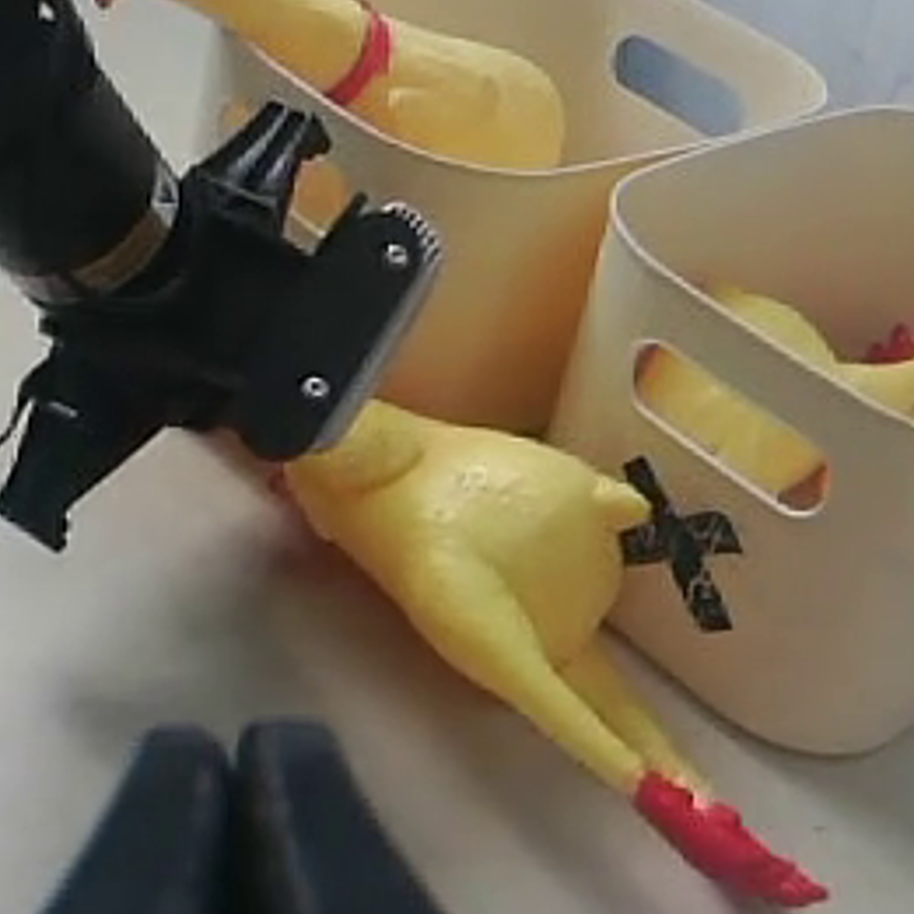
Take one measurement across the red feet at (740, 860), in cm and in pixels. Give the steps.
Real size: about 5.7 cm
Endpoints: (645, 779), (794, 906)
Apparent size = sqrt((794 - 645)^2 + (906 - 779)^2) = 196 px
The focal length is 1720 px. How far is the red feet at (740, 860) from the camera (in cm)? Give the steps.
Distance = focal length * real size / apparent size = 1720 * 5.7 / 196 = 50.0 cm
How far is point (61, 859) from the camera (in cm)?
49.7
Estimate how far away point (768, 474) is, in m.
0.56
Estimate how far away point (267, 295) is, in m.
0.47
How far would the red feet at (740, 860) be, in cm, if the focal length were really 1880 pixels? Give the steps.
Distance = focal length * real size / apparent size = 1880 * 5.7 / 196 = 54.7 cm
